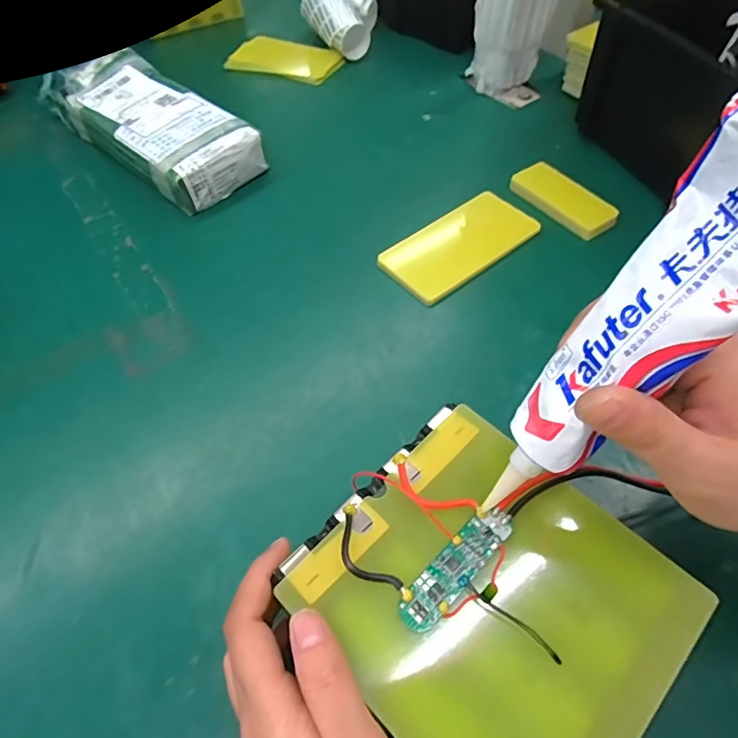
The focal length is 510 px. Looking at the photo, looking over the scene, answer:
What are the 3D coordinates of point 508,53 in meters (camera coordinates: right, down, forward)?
(0.149, -0.339, 0.551)

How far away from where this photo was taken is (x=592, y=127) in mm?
526

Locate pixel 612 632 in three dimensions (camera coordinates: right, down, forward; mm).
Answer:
(103, 111, 216)

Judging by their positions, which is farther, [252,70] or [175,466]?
[252,70]

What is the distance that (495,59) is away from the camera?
1.844 ft

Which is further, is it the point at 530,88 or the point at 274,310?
the point at 530,88

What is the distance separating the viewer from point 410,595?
225 millimetres

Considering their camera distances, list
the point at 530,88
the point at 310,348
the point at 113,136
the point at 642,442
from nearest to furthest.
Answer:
1. the point at 642,442
2. the point at 310,348
3. the point at 113,136
4. the point at 530,88

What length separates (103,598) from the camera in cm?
30.5

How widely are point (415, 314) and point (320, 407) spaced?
11.3cm

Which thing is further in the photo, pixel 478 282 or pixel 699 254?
pixel 478 282

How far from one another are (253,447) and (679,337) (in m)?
0.268

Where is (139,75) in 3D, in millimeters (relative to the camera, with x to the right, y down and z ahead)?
(-252, -321, 561)

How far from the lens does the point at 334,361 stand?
391 millimetres

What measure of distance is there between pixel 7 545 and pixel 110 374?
132 millimetres

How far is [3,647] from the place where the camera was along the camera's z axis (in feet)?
0.952

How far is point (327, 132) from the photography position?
56.8 cm

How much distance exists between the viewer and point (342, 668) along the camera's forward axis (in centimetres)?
20.4

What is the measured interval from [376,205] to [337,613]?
38.1cm

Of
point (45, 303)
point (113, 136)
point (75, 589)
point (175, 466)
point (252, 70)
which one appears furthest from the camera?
point (252, 70)

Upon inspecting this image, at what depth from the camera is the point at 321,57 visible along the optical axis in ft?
2.137

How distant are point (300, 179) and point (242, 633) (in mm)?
426

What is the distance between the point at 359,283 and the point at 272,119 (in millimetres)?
276
